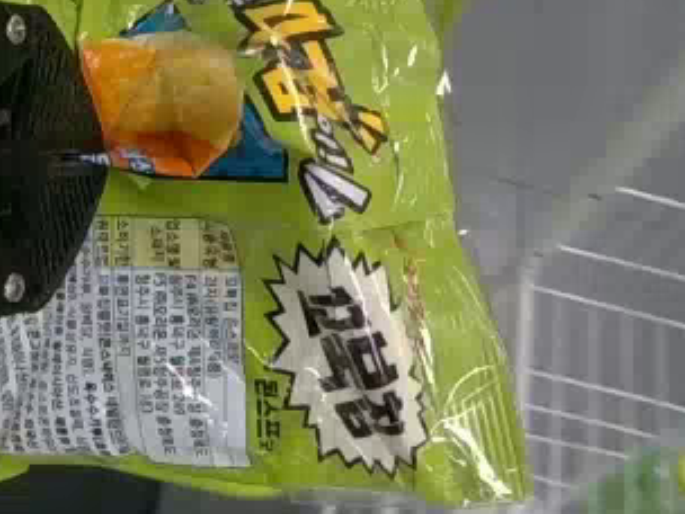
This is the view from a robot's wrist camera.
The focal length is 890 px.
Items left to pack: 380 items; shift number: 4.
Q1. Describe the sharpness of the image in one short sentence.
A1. The image is somewhat blurry and low in resolution.

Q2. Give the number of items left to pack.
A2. 380 items

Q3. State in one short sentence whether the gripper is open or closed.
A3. The gripper looks closed on the package.

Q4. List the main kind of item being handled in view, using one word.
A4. Bag

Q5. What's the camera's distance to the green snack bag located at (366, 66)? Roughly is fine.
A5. About 19 centimeters.

